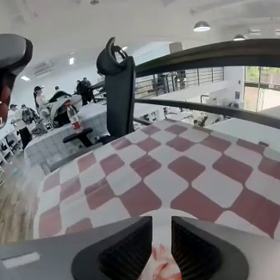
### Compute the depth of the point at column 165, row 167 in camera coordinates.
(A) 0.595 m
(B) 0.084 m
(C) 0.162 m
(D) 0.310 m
D

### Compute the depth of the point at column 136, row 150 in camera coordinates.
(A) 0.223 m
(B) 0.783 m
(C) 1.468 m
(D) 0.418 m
D

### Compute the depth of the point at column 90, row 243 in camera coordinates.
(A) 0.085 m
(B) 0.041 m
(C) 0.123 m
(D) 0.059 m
D

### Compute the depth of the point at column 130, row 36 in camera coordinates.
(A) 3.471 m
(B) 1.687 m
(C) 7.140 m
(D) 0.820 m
A

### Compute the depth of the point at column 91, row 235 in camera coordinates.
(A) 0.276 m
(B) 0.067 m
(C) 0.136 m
B

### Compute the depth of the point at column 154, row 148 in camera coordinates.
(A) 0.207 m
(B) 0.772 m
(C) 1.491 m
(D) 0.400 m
D

